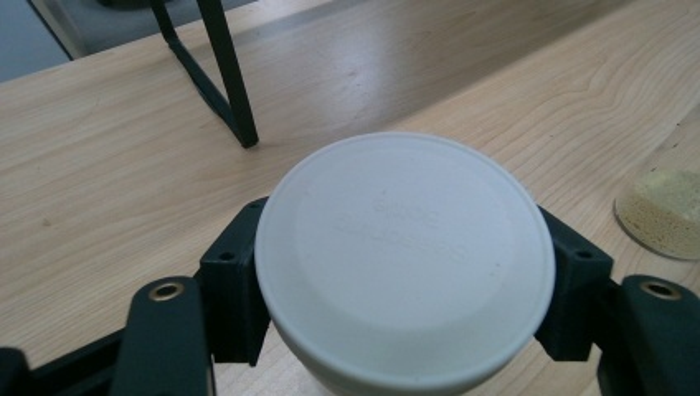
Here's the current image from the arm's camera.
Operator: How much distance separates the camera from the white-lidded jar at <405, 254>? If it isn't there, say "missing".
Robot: ~7.8 cm
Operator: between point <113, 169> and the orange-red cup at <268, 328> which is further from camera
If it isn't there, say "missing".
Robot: missing
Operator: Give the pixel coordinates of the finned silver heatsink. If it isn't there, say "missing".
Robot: missing
